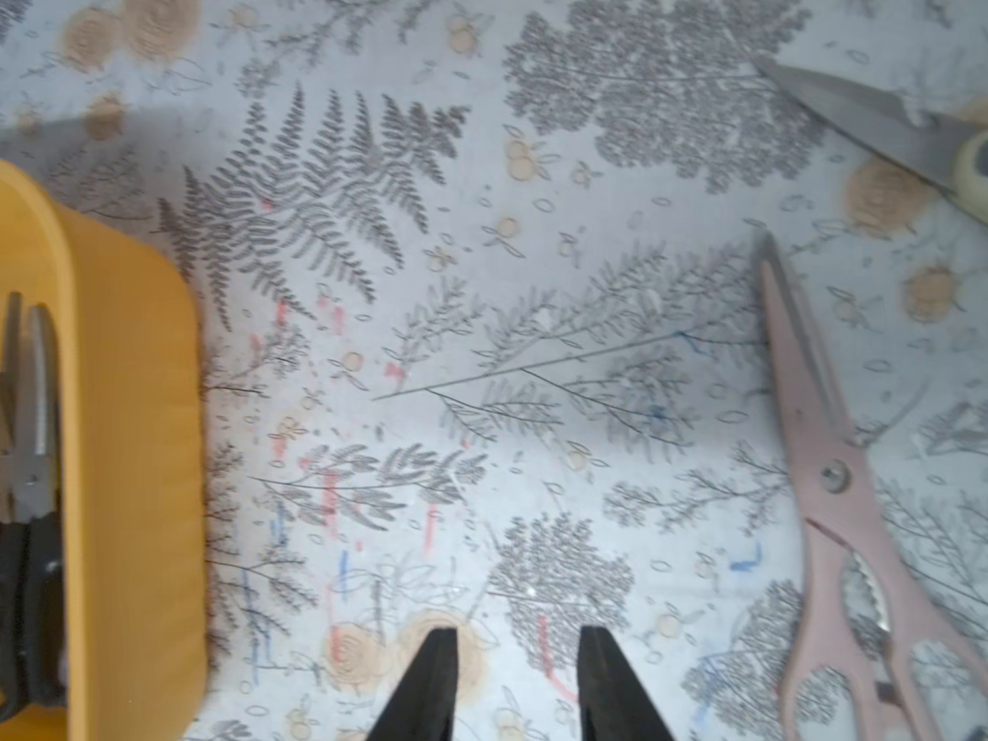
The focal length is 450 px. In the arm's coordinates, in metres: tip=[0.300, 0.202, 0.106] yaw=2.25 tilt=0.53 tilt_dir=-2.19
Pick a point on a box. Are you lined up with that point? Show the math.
Box: pixel (128, 412)
Spot straight below the gripper: (553, 536)
Error right in the image ≈ -0.152 m
Error up in the image ≈ 0.047 m
Image right, in the arm's axes = (cos(yaw), sin(yaw)) = (cos(2.25), sin(2.25)) = (-0.628, 0.778)
Image up, in the arm's axes = (-sin(yaw), cos(yaw)) = (-0.778, -0.628)
Move = error right × image right + error up × image up = -0.152 × (-0.628, 0.778) + 0.047 × (-0.778, -0.628) = (0.059, -0.148) m
Goal = tip + move = (0.300, 0.202) + (0.059, -0.148) = (0.359, 0.054) m
Length of the move = √(0.059² + (-0.148)²) = 0.159 m
Lined up (within 0.02 m)? 0.159 ≥ 0.02, so no
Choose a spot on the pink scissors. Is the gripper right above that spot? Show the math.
Pink scissors: pixel (843, 495)
Spot straight below the gripper: (553, 536)
Error right in the image ≈ 0.107 m
Error up in the image ≈ 0.021 m
Image right, in the arm's axes = (cos(yaw), sin(yaw)) = (cos(2.25), sin(2.25)) = (-0.628, 0.778)
Image up, in the arm's axes = (-sin(yaw), cos(yaw)) = (-0.778, -0.628)
Move = error right × image right + error up × image up = 0.107 × (-0.628, 0.778) + 0.021 × (-0.778, -0.628) = (-0.084, 0.070) m
Goal = tip + move = (0.300, 0.202) + (-0.084, 0.070) = (0.216, 0.272) m
Length of the move = √((-0.084)² + 0.070²) = 0.109 m
Lined up (within 0.02 m)? 0.109 ≥ 0.02, so no
